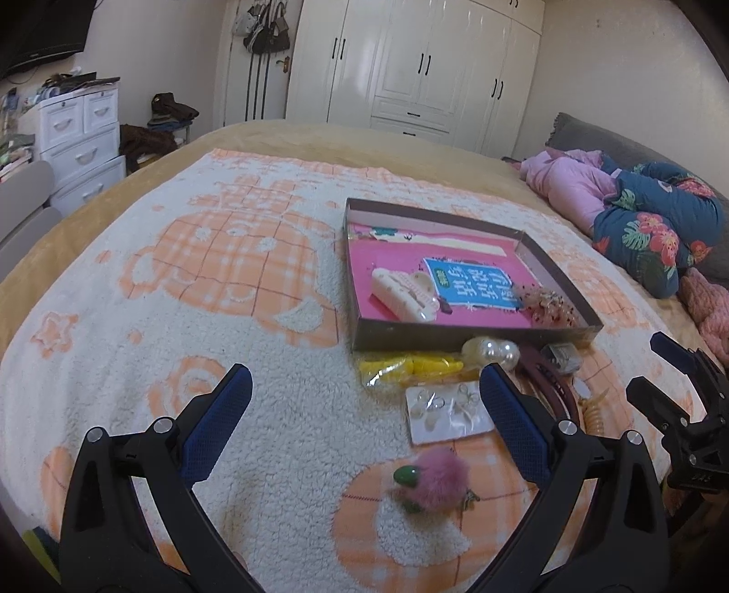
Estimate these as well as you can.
Between the surface at (359,139) and the surface at (203,345), the greater distance from the camera belongs to the surface at (359,139).
From the look of it, the surface at (284,277) is 27 centimeters from the camera.
The vector from the surface at (203,345) to the surface at (359,139) has a length of 109 centimeters.
Straight-line distance, the surface at (284,277) to the surface at (447,369): 17 centimeters.
In the real scene, the surface at (371,531) and the surface at (492,450) are separated by 10 centimeters, point to point.
